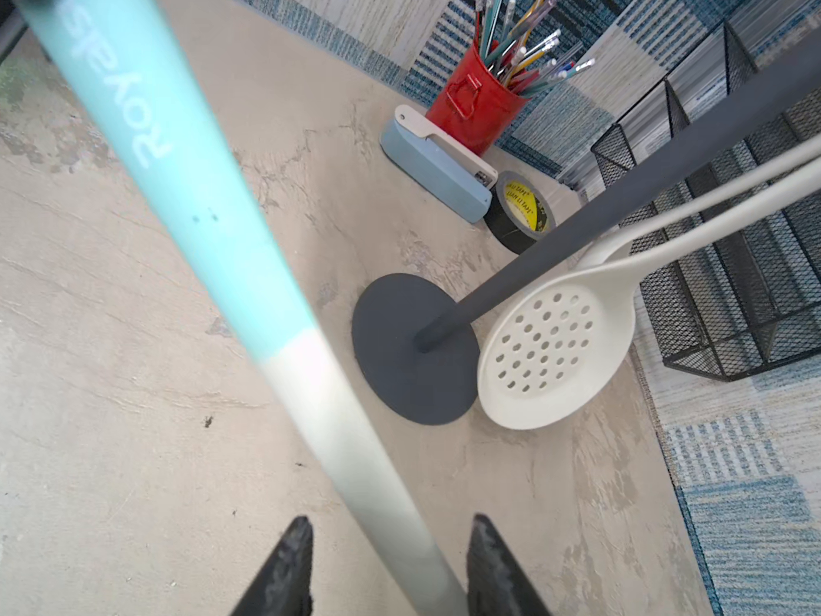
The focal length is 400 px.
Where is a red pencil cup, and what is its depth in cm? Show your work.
Pixel: (473, 111)
Edges: (448, 79), (509, 124)
Apparent span = √((509 - 448)² + (124 - 79)²) = 76 px
Physical span ≈ 8.5 cm
Depth = focal length · physical span / apparent span = 400 · 8.5 / 76 = 44.7 cm
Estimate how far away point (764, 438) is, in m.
0.45
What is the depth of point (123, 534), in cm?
21.6
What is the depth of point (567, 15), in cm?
53.9
